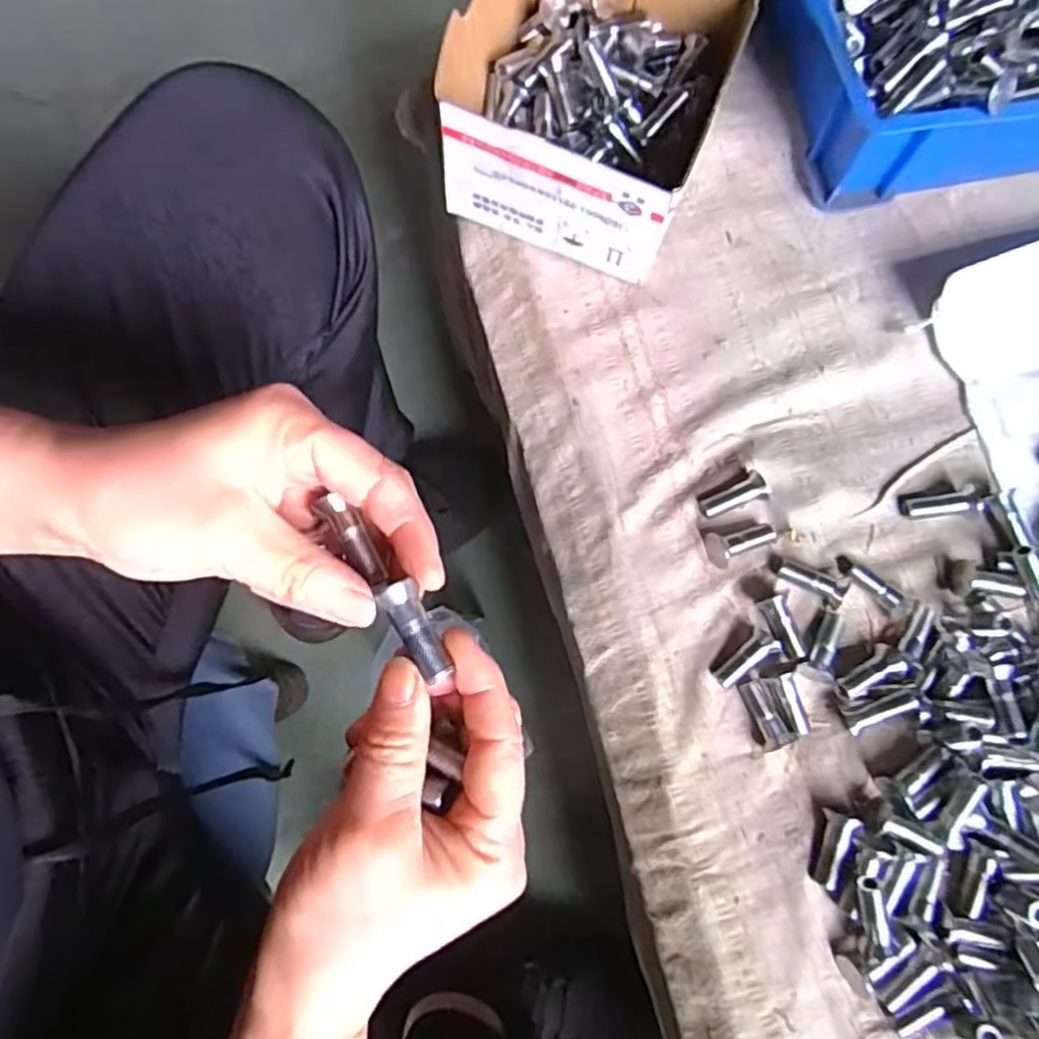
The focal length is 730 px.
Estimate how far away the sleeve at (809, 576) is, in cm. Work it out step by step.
Edges: (770, 562), (844, 595)
Actual size ≈ 4.3 cm
Apparent size = √((844 − 770)² + (595 − 562)²) = 81 px
Depth = focal length × actual size / apparent size = 730 × 4.3 / 81 = 38.8 cm
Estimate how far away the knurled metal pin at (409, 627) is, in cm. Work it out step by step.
Edges: (390, 581), (442, 688)
Actual size ≈ 3.9 cm
Apparent size = √((442 − 390)² + (688 − 581)²) = 119 px
Depth = focal length × actual size / apparent size = 730 × 3.9 / 119 = 23.9 cm
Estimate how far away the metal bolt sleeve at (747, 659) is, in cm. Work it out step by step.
Edges: (717, 683), (779, 641)
Actual size ≈ 3.9 cm
Apparent size = √((779 − 717)² + (683 − 641)²) = 75 px
Depth = focal length × actual size / apparent size = 730 × 3.9 / 75 = 38.0 cm
